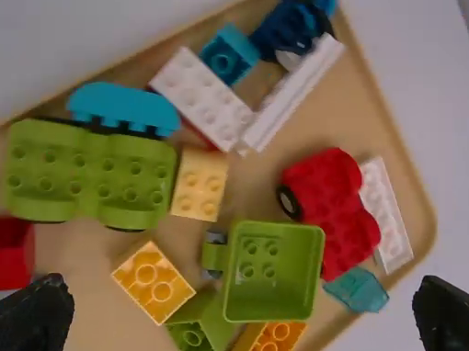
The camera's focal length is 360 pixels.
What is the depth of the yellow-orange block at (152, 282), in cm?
24.5
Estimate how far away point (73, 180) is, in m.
0.215
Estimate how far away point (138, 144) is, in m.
0.220
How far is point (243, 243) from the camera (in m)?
0.249
